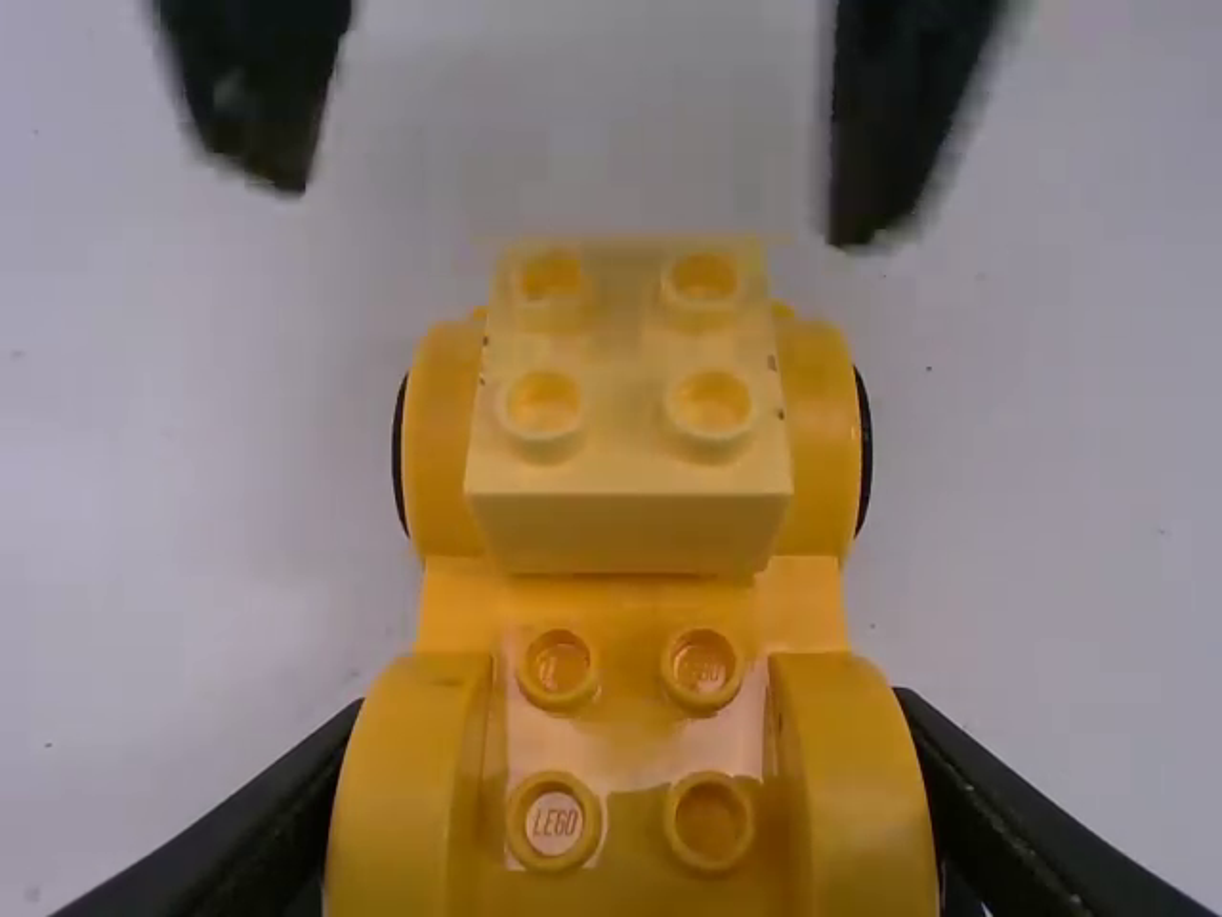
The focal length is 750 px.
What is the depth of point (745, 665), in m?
0.084
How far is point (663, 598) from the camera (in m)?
0.087
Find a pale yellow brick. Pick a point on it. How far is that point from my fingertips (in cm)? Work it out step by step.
Where the fingertips would meet: pixel (631, 736), depth ≈ 9.5 cm
Pale yellow brick: pixel (629, 518), depth ≈ 7.5 cm
Forward = object depth - fingertip depth = 7.5 - 9.5 = -2.0 cm
Right of the fingertips ≈ 0.0 cm
Down from the fingertips ≈ -2.9 cm
Straight-line distance = sqrt(forward^2 + right^2 + down^2) = sqrt((-2.0)^2 + 0.0^2 + (-2.9)^2) = 3.5 cm
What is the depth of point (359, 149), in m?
0.154
